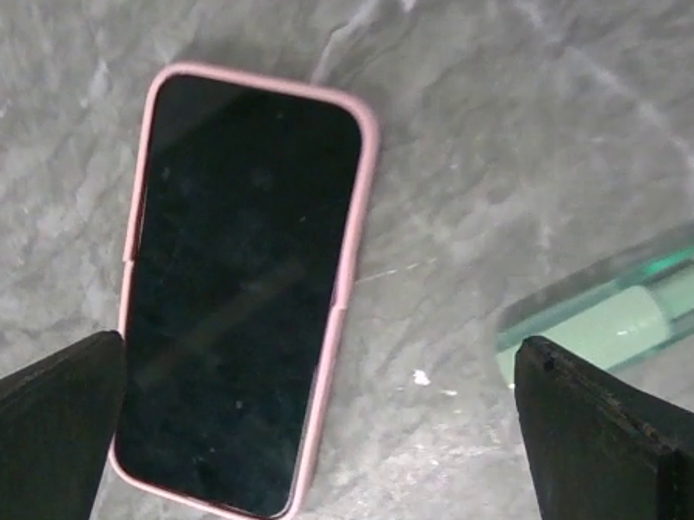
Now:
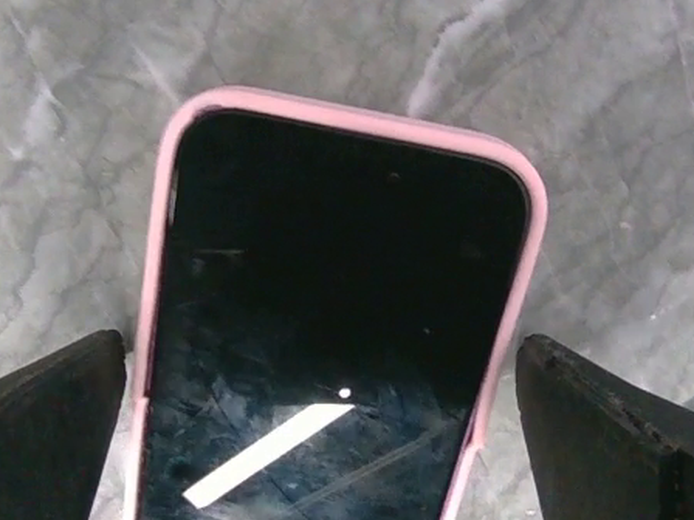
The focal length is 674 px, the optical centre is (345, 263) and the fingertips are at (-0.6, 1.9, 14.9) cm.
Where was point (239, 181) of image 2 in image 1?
[191, 118]
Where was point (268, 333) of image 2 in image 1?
[215, 221]
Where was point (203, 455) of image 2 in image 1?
[171, 307]
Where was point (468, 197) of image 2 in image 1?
[325, 127]
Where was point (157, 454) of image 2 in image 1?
[137, 305]
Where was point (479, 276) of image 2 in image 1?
[335, 183]
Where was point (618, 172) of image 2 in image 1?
[448, 129]
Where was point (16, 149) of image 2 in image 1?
[83, 101]
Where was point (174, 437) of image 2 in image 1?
[148, 293]
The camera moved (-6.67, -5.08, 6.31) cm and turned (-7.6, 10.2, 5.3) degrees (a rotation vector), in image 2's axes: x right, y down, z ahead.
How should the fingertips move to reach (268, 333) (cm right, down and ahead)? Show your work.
In image 1: (215, 221)
Lens distortion: small
Without the rotation = (215, 221) rotated by (7.6, -10.2, -5.3) degrees = (73, 144)
Shift in x = 73 - 268 = -195 px
Pixels from centre = 73 - 345 = -272 px
Depth = (focal length * move right - pixels from centre * move ahead) / shift = (674 * (-6.67) - (-272) * 6.31) / (-195) = (-4495.58 - (-1716.32)) / (-195) = -2779.26 / (-195) = 14.3 cm
Right of the camera = (x - centre x) * depth / focal length = (268 - 345) * 14.3 / 674 = -1.6 cm
Down from the camera = (y - centre y) * depth / focal length = (333 - 263) * 14.3 / 674 = 1.5 cm
From the fingertips = (right, down, depth) - fingertips = (-1.6, 1.5, 14.3) - (-0.6, 1.9, 14.9) = (-1.0, -0.4, -0.6) cm
Between the fingers? yes
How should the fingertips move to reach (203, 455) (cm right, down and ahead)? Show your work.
In image 1: (171, 307)
Lens distortion: small
Without the rotation = (171, 307) rotated by (7.6, -10.2, -5.3) degrees = (37, 240)
Shift in y = 240 - 455 = -215 px
Pixels from centre = 240 - 263 = -23 px
Depth = (focal length * move down - pixels from centre * move ahead) / shift = (674 * (-5.08) - (-23) * 6.31) / (-215) = (-3423.92 - (-145.13)) / (-215) = -3278.79 / (-215) = 15.3 cm
Right of the camera = (x - centre x) * depth / focal length = (203 - 345) * 15.3 / 674 = -3.2 cm
Down from the camera = (y - centre y) * depth / focal length = (455 - 263) * 15.3 / 674 = 4.4 cm
From the fingertips = (right, down, depth) - fingertips = (-3.2, 4.4, 15.3) - (-0.6, 1.9, 14.9) = (-2.6, 2.5, 0.4) cm
Between the fingers? no
